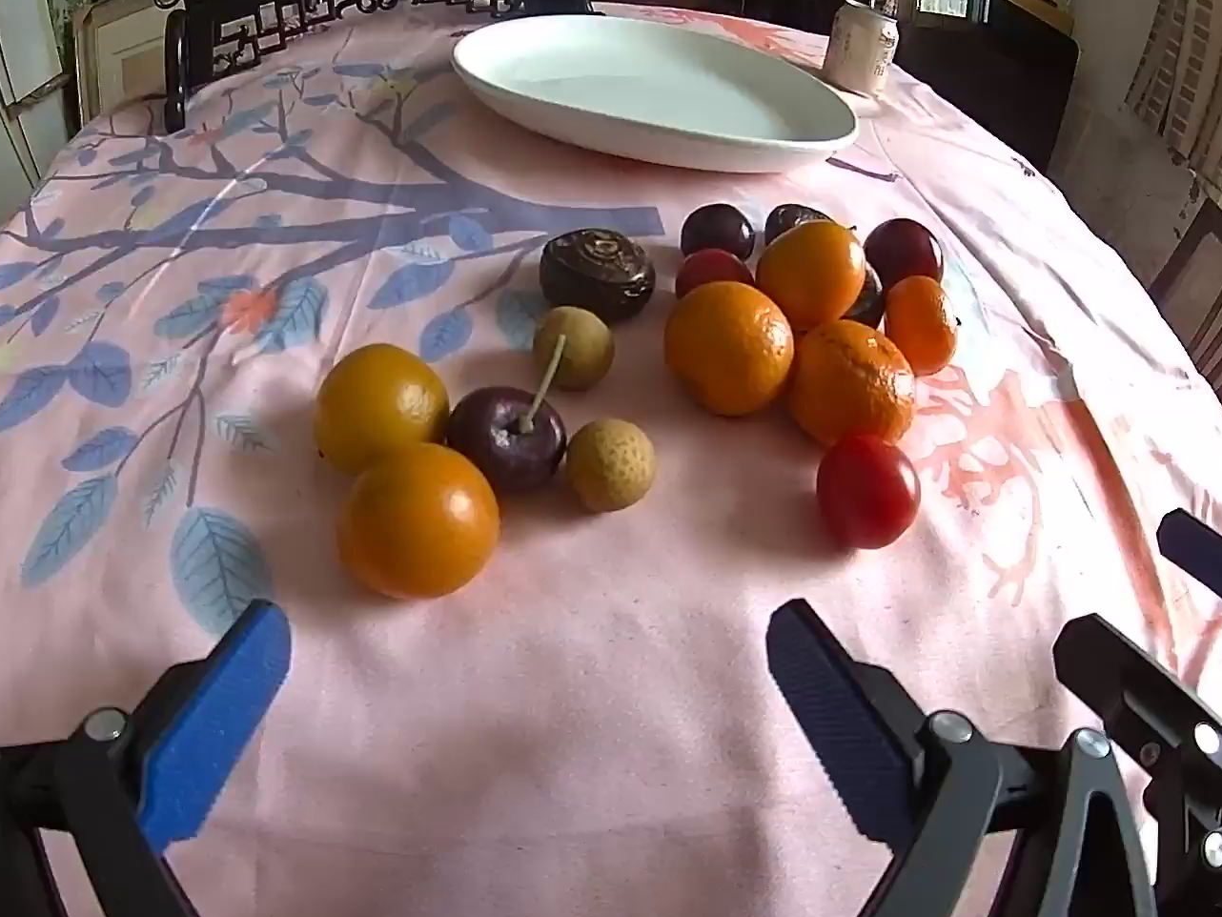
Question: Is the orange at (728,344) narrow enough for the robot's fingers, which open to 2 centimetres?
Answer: No.

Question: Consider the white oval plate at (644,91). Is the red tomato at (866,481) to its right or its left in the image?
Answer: Right.

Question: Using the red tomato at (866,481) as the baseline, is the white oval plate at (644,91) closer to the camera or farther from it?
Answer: Farther.

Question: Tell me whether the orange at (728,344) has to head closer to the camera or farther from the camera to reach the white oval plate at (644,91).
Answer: Farther.

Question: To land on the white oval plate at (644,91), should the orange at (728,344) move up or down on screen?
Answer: Up.

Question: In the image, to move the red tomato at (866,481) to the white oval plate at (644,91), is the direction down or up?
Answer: Up.

